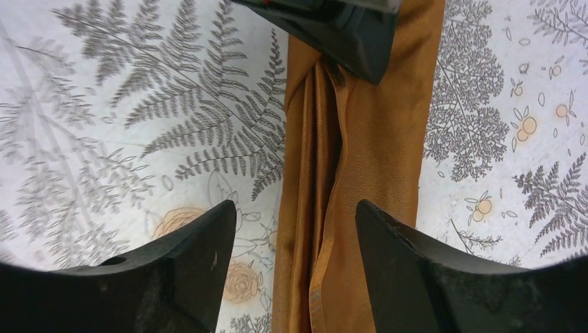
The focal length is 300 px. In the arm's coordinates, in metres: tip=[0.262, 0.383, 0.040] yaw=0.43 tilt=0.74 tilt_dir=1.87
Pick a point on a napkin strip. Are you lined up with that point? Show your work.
Napkin strip: pixel (367, 159)
Going straight down, the gripper lands at: (290, 195)
Error right in the picture: about 0.045 m
Error up in the picture: about 0.020 m
Picture right, in the arm's axes = (cos(yaw), sin(yaw)) = (cos(0.43), sin(0.43)) = (0.909, 0.417)
Picture up, in the arm's axes = (-sin(yaw), cos(yaw)) = (-0.417, 0.909)
Move = error right * picture right + error up * picture up = 0.045 * (0.909, 0.417) + 0.020 * (-0.417, 0.909) = (0.033, 0.037) m
New position = tip + move = (0.262, 0.383) + (0.033, 0.037) = (0.295, 0.420) m
Length of the move = sqrt(0.033^2 + 0.037^2) = 0.050 m
Lined up (within 0.02 m)? 0.050 >= 0.02, so no
